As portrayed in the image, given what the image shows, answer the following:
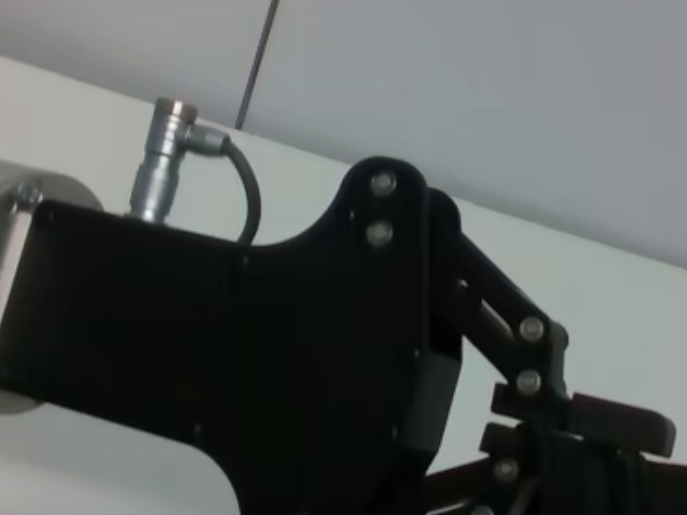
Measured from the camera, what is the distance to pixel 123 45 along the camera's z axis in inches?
23.61

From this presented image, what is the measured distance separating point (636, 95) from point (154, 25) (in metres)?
0.255

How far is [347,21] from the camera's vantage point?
582 mm

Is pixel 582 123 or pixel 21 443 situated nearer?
pixel 21 443

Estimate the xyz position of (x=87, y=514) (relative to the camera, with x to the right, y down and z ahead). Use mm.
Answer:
(-82, 83, 367)

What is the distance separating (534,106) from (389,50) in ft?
0.275

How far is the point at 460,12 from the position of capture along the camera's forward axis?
0.577 meters

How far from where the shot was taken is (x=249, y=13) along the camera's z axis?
0.587 meters

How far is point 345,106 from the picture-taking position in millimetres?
610

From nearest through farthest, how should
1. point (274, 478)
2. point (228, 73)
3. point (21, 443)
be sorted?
point (274, 478), point (21, 443), point (228, 73)

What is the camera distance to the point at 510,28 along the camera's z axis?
580 mm

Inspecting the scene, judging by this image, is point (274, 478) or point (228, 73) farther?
point (228, 73)

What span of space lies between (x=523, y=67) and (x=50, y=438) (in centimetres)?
32.4

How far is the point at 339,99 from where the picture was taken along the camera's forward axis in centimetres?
60.8

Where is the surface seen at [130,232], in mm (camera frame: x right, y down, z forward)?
(-30, -3, 161)

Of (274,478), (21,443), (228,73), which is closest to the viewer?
(274,478)

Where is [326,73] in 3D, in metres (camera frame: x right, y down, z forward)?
(-0.008, -0.097, 0.600)

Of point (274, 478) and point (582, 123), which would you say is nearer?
point (274, 478)

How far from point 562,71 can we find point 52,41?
0.866ft

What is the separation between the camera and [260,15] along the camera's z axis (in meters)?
0.587

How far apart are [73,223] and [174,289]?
1.9 centimetres

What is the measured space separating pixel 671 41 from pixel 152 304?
0.480 meters

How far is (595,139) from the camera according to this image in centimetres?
61.6
